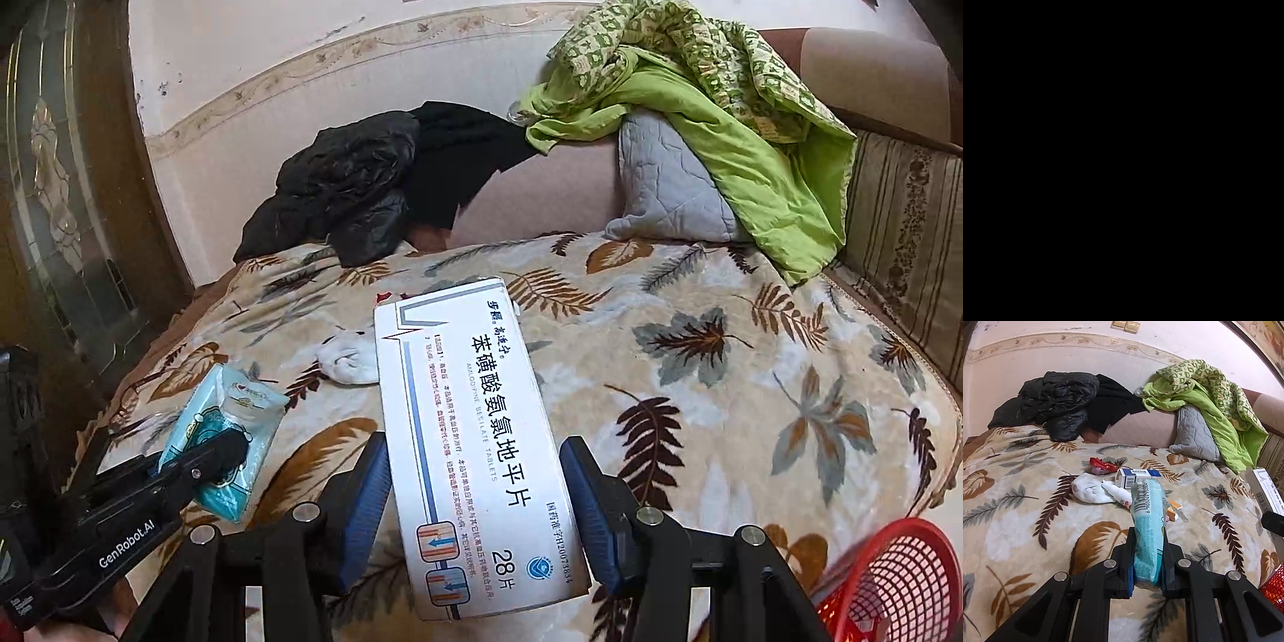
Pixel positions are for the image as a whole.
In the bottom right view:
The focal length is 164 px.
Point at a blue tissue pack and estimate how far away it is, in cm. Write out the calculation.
Location: (1148, 525)
Opposite edges: (1135, 533), (1164, 533)
Apparent span = 1164 - 1135 = 29 px
Real span ~ 1.7 cm
Depth = focal length * real span / apparent span = 164 * 1.7 / 29 = 9.6 cm
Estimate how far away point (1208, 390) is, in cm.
80.9
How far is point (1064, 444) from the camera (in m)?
0.524
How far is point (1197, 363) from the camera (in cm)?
72.7
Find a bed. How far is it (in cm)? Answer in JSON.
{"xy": [1016, 498], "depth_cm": 24.6}
